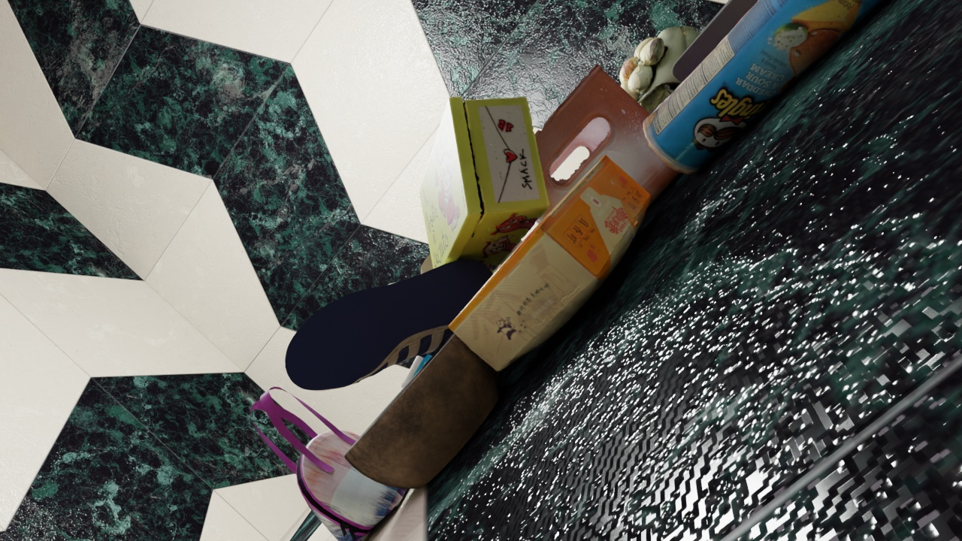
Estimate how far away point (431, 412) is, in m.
0.614
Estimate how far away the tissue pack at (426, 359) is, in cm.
87.1
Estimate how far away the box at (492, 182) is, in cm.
72.2
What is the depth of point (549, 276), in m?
0.607
